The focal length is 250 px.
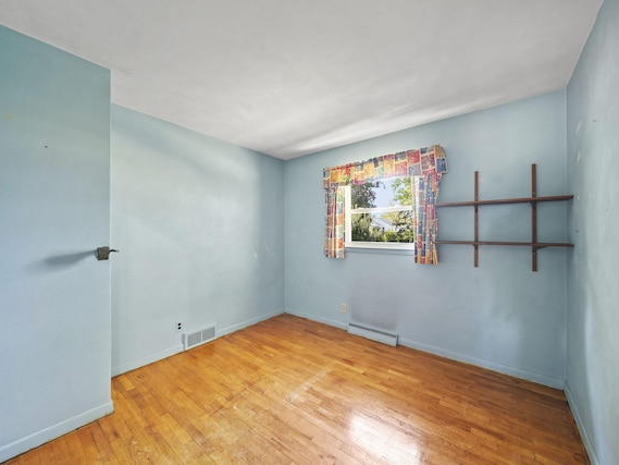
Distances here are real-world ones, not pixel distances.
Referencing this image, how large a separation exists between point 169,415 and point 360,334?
209cm

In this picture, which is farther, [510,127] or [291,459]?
[510,127]

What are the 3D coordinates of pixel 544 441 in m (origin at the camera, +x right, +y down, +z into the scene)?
(1.41, 1.26, 1.59)

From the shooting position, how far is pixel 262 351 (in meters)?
2.67

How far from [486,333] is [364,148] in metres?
2.30

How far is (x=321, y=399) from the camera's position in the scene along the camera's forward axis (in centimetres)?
194

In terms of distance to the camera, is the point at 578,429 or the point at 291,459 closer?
the point at 291,459

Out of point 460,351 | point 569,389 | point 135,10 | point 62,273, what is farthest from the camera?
point 460,351

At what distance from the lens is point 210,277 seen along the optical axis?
2.95 metres

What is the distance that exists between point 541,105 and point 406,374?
2.54 m

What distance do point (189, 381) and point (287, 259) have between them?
6.92 feet

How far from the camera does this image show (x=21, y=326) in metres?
1.41

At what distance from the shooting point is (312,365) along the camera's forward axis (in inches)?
95.6

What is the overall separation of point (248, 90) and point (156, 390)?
2.53 metres

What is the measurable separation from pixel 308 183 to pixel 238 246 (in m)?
1.34

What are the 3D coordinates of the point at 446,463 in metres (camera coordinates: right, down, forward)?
(0.74, 1.26, 1.42)

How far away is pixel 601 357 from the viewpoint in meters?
1.37

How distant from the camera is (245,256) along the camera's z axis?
338cm

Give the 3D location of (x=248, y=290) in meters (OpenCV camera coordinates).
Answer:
(-0.85, 0.79, 3.42)

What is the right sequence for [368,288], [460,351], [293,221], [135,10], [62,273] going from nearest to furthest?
[135,10] < [62,273] < [460,351] < [368,288] < [293,221]

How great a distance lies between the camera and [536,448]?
1.54 meters

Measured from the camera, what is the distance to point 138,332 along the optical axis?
232 centimetres

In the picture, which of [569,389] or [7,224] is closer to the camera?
[7,224]
